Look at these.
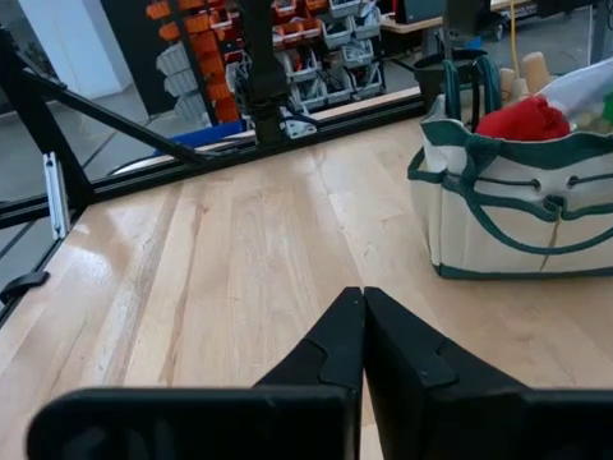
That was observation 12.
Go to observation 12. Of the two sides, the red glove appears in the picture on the right.
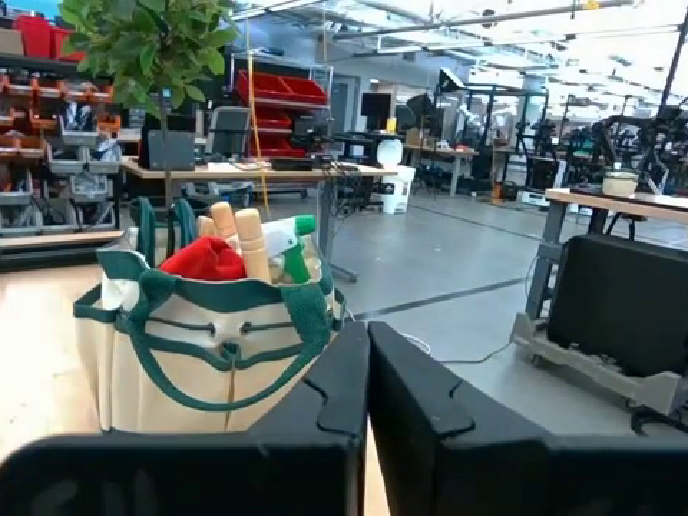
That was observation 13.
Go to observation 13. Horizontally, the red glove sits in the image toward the left.
